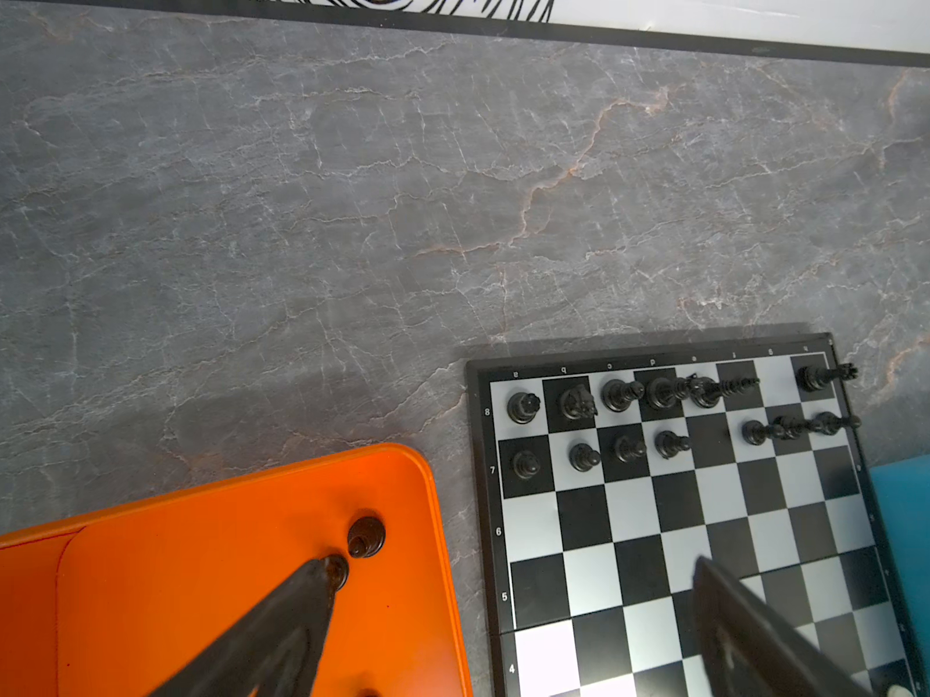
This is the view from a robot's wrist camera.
### Turning the camera which way, left or right, would fail to move the orange tray near (x=200, y=573) toward the centre of the frame?
1. left
2. right
2

### Coming at the black chessmen near (x=584, y=457) from the side opposite the gripper: is that from the right or left in the image?
1. right
2. left
1

